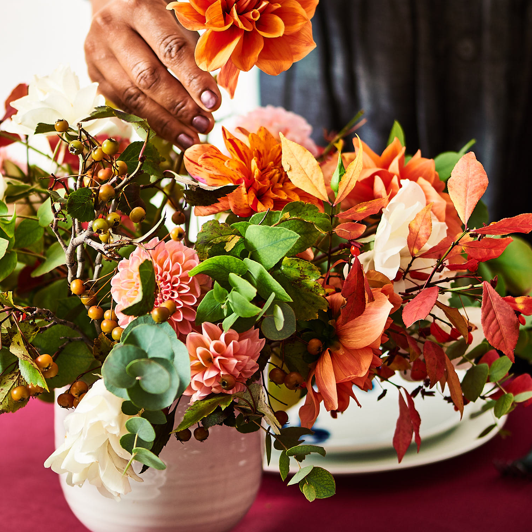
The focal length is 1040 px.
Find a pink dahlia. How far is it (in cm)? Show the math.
Location: (166, 281)
Endpoints: (116, 269), (200, 290)
Size in pixels = √((200 − 116)² + (290 − 269)²) = 87 px
True size ≈ 5.6 cm
Distance from the camera = focal length × true size / size in pixels = 1040 × 5.6 / 87 = 66.9 cm
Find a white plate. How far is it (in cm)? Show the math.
Location: (413, 458)
Endpoints: (265, 469), (504, 425)
Size in pixels = √((504 − 265)² + (469 − 425)²) = 243 px
True size ≈ 24.0 cm
Distance from the camera = focal length × true size / size in pixels = 1040 × 24.0 / 243 = 102.7 cm
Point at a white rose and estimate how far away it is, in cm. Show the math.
Location: (95, 445)
Endpoints: (95, 382), (104, 495)
Size in pixels = √((104 − 95)² + (495 − 382)²) = 113 px
True size ≈ 7.6 cm
Distance from the camera = focal length × true size / size in pixels = 1040 × 7.6 / 113 = 69.9 cm
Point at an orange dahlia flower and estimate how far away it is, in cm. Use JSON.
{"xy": [246, 7], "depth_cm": 69.8}
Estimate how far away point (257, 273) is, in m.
0.667
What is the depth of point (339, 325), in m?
0.699
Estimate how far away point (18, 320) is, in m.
0.724
